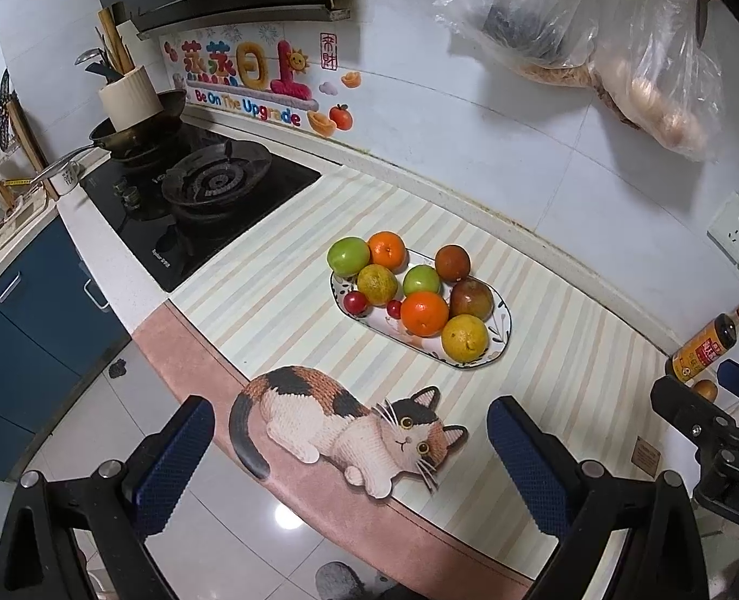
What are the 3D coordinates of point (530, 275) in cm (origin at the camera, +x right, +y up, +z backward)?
(28.9, 4.4, -54.9)

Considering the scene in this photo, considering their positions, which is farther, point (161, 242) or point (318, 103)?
point (318, 103)

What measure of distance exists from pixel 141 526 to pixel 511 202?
617 millimetres

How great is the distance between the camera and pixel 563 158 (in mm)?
417

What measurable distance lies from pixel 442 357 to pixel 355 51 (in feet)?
1.779

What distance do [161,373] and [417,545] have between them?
41.9 centimetres

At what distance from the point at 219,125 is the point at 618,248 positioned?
105.9 centimetres

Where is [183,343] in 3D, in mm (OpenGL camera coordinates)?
(-277, -66, -441)

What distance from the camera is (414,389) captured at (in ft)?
1.401

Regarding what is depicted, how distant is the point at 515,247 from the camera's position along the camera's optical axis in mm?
582

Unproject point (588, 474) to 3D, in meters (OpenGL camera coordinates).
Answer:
(0.058, -0.045, -0.065)

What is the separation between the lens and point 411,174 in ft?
2.057

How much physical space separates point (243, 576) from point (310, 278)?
41.43 inches

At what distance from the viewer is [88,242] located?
55.4 centimetres

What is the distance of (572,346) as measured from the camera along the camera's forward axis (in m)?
0.472

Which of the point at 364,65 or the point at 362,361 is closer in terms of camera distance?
the point at 362,361

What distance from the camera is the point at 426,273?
467 millimetres

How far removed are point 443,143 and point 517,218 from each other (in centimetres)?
18.9

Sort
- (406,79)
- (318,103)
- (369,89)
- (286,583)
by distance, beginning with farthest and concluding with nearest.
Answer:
(286,583), (318,103), (369,89), (406,79)

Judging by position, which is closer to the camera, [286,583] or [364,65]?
[364,65]

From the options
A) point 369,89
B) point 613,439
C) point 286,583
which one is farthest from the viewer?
point 286,583

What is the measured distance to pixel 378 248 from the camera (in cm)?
48.6

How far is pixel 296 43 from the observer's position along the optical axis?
52.6 centimetres
